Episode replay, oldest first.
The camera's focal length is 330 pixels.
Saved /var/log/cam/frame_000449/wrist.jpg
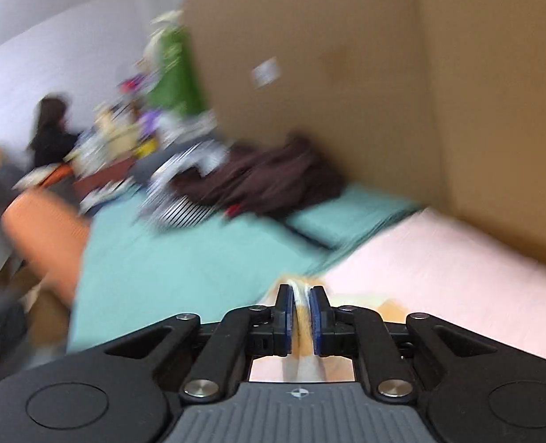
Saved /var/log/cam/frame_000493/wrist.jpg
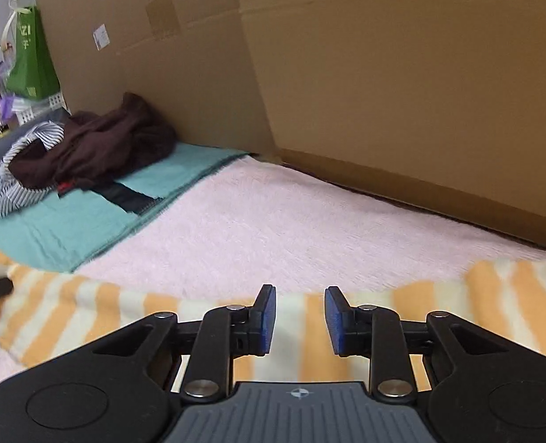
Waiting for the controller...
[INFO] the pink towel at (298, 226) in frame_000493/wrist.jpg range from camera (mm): 230
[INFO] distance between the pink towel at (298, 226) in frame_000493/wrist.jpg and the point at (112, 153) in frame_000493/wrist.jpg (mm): 315
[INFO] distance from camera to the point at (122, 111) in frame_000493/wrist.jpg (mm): 456
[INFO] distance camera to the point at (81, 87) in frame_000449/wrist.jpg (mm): 2093
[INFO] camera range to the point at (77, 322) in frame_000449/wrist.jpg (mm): 385
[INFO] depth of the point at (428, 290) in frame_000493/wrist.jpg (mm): 159
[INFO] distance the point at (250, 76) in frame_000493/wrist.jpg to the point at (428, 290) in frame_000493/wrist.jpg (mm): 248
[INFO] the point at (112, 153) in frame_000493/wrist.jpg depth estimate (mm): 410
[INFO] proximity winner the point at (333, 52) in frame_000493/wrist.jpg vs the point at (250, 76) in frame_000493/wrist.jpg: point at (333, 52) in frame_000493/wrist.jpg
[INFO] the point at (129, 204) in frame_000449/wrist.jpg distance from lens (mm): 849
